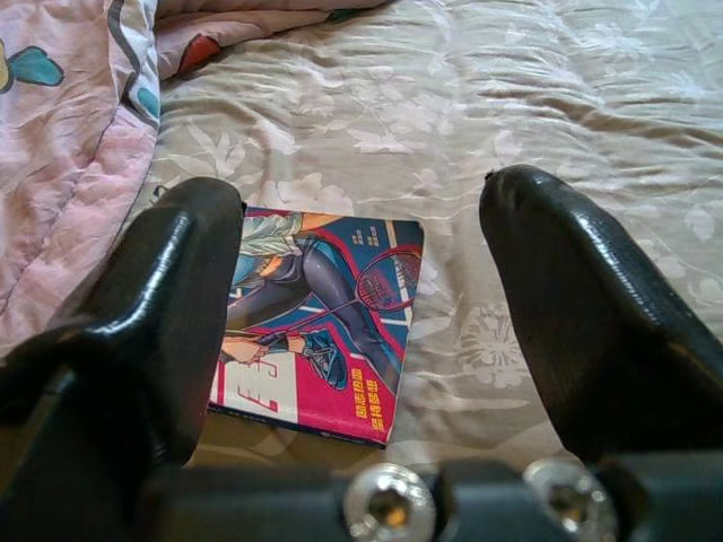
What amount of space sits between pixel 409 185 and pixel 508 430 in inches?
8.12

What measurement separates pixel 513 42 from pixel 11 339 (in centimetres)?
56.8

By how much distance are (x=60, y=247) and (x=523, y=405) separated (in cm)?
31.9

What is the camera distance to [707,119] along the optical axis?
17.29 inches

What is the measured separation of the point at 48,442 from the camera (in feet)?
0.162

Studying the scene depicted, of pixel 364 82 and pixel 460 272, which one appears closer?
pixel 460 272

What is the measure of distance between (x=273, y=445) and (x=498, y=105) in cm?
38.2

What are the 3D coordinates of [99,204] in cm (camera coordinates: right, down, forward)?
(-19.2, -4.6, 33.6)

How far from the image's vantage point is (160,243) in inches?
2.52

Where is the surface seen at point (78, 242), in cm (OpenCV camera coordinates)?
(-19.5, -1.7, 31.4)

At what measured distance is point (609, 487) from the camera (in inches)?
1.96

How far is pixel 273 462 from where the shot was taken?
0.841 feet

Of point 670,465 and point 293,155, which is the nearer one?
point 670,465

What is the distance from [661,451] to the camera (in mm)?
63

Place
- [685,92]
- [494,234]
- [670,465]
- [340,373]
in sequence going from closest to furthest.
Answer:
[670,465]
[494,234]
[340,373]
[685,92]

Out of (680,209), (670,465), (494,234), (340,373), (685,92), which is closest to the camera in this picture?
(670,465)

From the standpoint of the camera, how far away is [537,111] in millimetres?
450

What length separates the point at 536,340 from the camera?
3.13 inches

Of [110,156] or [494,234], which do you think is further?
[110,156]

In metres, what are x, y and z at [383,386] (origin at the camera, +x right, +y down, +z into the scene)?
(0.014, 0.069, 0.259)

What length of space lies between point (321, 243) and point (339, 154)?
4.84 inches

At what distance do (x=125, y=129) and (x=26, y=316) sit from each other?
179 mm

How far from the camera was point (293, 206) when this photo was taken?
1.189 feet
